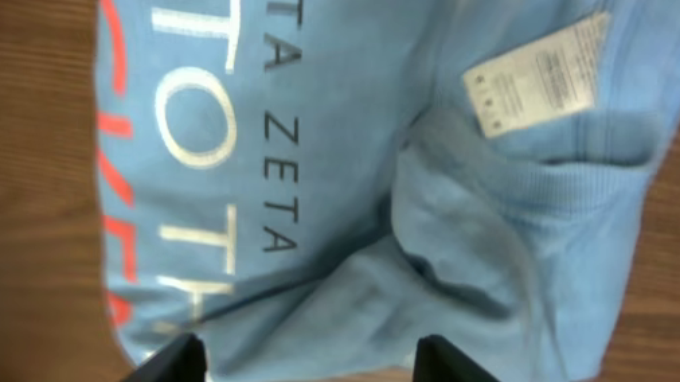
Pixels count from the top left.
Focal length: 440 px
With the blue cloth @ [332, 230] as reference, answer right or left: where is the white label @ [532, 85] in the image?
Right.
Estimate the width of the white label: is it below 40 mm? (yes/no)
Yes.
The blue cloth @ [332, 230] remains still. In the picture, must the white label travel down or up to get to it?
Down.
